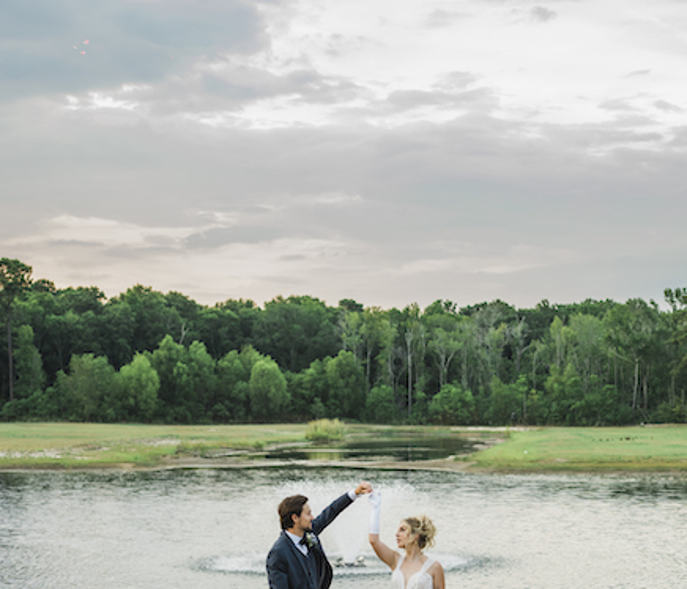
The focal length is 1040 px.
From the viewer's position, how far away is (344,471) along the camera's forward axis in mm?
56788

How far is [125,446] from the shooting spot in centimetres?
7633

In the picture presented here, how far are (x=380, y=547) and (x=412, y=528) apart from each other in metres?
0.39

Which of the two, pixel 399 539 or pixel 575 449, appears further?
pixel 575 449

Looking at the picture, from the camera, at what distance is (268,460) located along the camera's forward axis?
66053mm

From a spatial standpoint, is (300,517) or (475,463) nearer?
(300,517)

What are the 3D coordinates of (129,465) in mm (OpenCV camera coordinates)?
(-12588, 10140, 61766)

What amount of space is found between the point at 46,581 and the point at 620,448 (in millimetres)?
50657

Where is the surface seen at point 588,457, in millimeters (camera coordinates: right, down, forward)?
(15026, 10020, 62582)

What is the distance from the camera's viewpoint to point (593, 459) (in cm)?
6164

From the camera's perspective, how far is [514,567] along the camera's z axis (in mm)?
26461

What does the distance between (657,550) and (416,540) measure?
24.2 metres

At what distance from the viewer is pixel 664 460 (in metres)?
60.1

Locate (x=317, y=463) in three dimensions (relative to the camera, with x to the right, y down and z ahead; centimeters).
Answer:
(-156, 1024, 6238)

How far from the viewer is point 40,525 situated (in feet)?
116

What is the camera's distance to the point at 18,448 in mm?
73160

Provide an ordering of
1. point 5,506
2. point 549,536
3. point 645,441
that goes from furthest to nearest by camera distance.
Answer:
1. point 645,441
2. point 5,506
3. point 549,536

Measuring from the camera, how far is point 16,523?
35838mm

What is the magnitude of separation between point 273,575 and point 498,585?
1760 cm

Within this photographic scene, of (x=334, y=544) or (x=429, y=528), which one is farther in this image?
(x=334, y=544)

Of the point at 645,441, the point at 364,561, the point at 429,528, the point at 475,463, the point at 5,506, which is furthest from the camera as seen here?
the point at 645,441

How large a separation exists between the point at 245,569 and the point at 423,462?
3861 cm

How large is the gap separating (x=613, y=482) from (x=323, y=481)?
14.7 meters
